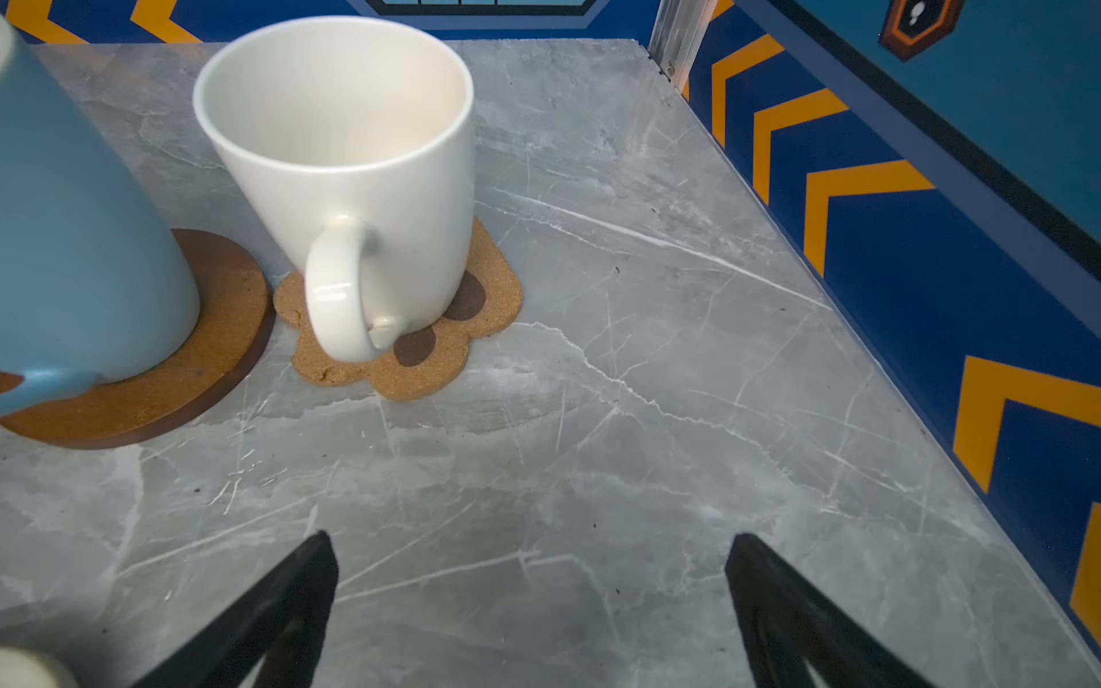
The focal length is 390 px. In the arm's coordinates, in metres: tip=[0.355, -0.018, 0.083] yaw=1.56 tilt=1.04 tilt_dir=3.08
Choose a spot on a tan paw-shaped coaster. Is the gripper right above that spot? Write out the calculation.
Tan paw-shaped coaster: at (422, 364)
Going straight down, the gripper lands at: (516, 570)
Error right in the image ≈ -0.049 m
Error up in the image ≈ 0.082 m
Image right, in the arm's axes = (cos(yaw), sin(yaw)) = (cos(1.56), sin(1.56)) = (0.011, 1.000)
Image up, in the arm's axes = (-sin(yaw), cos(yaw)) = (-1.000, 0.011)
Move = error right × image right + error up × image up = -0.049 × (0.011, 1.000) + 0.082 × (-1.000, 0.011) = (-0.083, -0.048) m
Target = tip + move = (0.355, -0.018) + (-0.083, -0.048) = (0.272, -0.066) m
Distance to move = √((-0.083)² + (-0.048)²) = 0.096 m
Lined up (within 0.02 m)? 0.096 ≥ 0.02, so no
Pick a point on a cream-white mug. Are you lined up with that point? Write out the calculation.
Cream-white mug: at (334, 104)
Going straight down, the gripper lands at: (516, 570)
Error right in the image ≈ -0.081 m
Error up in the image ≈ 0.147 m
Image right, in the arm's axes = (cos(yaw), sin(yaw)) = (cos(1.56), sin(1.56)) = (0.011, 1.000)
Image up, in the arm's axes = (-sin(yaw), cos(yaw)) = (-1.000, 0.011)
Move = error right × image right + error up × image up = -0.081 × (0.011, 1.000) + 0.147 × (-1.000, 0.011) = (-0.148, -0.079) m
Target = tip + move = (0.355, -0.018) + (-0.148, -0.079) = (0.207, -0.097) m
Distance to move = √((-0.148)² + (-0.079)²) = 0.168 m
Lined up (within 0.02 m)? 0.168 ≥ 0.02, so no
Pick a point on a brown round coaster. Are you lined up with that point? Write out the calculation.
Brown round coaster: at (128, 411)
Going straight down, the gripper lands at: (516, 570)
Error right in the image ≈ -0.165 m
Error up in the image ≈ 0.053 m
Image right, in the arm's axes = (cos(yaw), sin(yaw)) = (cos(1.56), sin(1.56)) = (0.011, 1.000)
Image up, in the arm's axes = (-sin(yaw), cos(yaw)) = (-1.000, 0.011)
Move = error right × image right + error up × image up = -0.165 × (0.011, 1.000) + 0.053 × (-1.000, 0.011) = (-0.055, -0.164) m
Target = tip + move = (0.355, -0.018) + (-0.055, -0.164) = (0.300, -0.182) m
Distance to move = √((-0.055)² + (-0.164)²) = 0.173 m
Lined up (within 0.02 m)? 0.173 ≥ 0.02, so no
